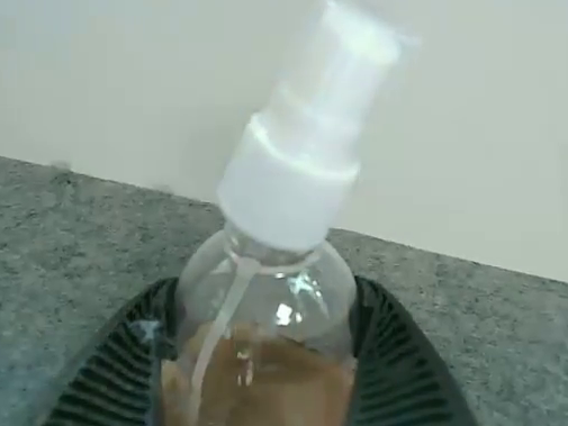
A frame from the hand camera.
Q1. Checking: how far is point column 441, row 349 from my camera right now?
A1. roughly 20.8 centimetres

Q2. Point column 552, row 238 — depth?
A2. roughly 23.5 centimetres

Q3. In this picture, how far from the camera is point column 460, row 123?
A3. roughly 21.7 centimetres

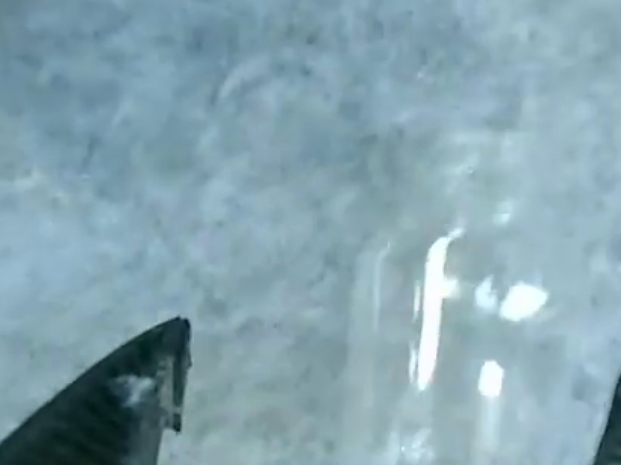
Q4. Checking: how far is point column 411, row 452 from my camera right now?
A4. roughly 17.1 centimetres

Q5. Point column 52, row 200 — depth?
A5. roughly 14.0 centimetres

Q6. In this picture, how far from the camera is point column 371, row 452?
A6. roughly 17.1 centimetres

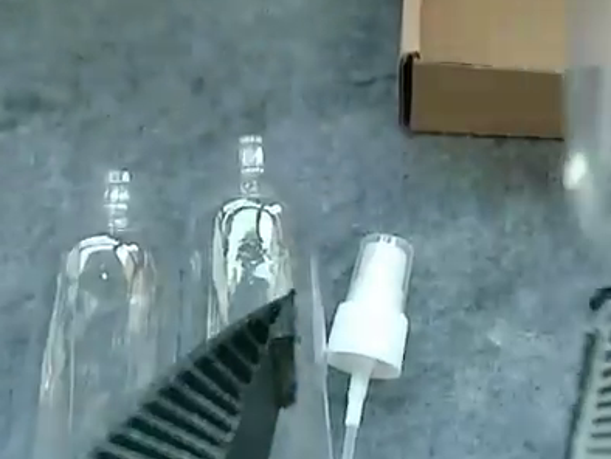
Q7. Checking: how far is point column 253, row 76 from my camera right now?
A7. roughly 26.6 centimetres

Q8. Point column 8, row 255 — depth?
A8. roughly 24.6 centimetres

Q9. In this picture, how far from the camera is point column 368, row 264?
A9. roughly 21.4 centimetres

